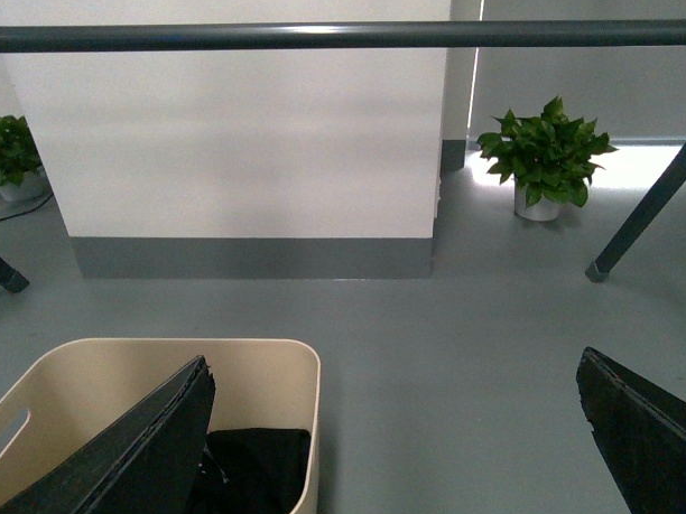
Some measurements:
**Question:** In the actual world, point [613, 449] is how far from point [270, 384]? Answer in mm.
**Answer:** 588 mm

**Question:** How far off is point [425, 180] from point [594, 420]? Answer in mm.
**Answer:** 963 mm

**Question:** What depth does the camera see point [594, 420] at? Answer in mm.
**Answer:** 91 mm

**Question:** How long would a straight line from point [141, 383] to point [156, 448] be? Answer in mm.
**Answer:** 637 mm

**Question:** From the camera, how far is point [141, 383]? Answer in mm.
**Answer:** 637 mm

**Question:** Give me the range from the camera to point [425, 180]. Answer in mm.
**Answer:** 1021 mm

